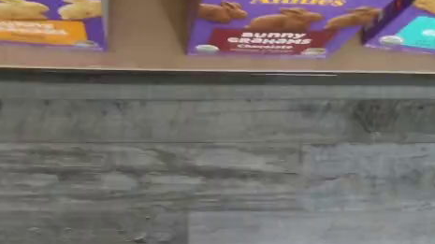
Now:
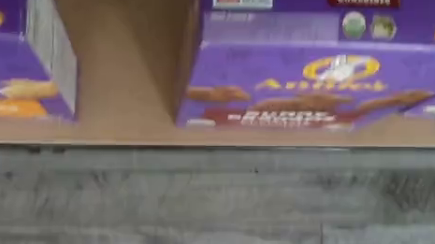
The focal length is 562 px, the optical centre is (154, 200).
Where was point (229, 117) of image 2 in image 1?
[229, 40]
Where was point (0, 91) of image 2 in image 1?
[59, 10]
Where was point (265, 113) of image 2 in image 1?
[257, 34]
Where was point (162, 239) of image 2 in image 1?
[172, 155]
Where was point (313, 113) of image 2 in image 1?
[294, 34]
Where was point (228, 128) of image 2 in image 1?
[227, 55]
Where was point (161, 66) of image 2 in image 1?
[173, 7]
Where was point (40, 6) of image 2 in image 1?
out of view
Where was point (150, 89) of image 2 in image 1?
[164, 25]
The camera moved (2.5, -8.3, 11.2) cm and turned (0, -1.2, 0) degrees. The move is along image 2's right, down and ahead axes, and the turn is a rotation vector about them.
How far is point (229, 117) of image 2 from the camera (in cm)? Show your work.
Same point in image 1: (229, 40)
Lens distortion: small
Without the rotation = (229, 40) rotated by (0, 1.2, 0) degrees = (241, 40)
Disparity in y = 40 - 117 = -77 px
Pixels from centre = 40 - 200 = -160 px
Depth = (focal length * move down - pixels from centre * move ahead) / disparity = (562 * (-8.3) - (-160) * 11.2) / (-77) = (-4664.6 - (-1792)) / (-77) = -2872.6 / (-77) = 37.3 cm
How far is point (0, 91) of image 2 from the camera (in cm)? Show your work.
Same point in image 1: (59, 10)
Lens distortion: small
Without the rotation = (59, 10) rotated by (0, 1.2, 0) degrees = (71, 11)
Disparity in y = 11 - 91 = -80 px
Pixels from centre = 11 - 200 = -189 px
Depth = (focal length * move down - pixels from centre * move ahead) / disparity = (562 * (-8.3) - (-189) * 11.2) / (-80) = (-4664.6 - (-2116.8)) / (-80) = -2547.8 / (-80) = 31.8 cm
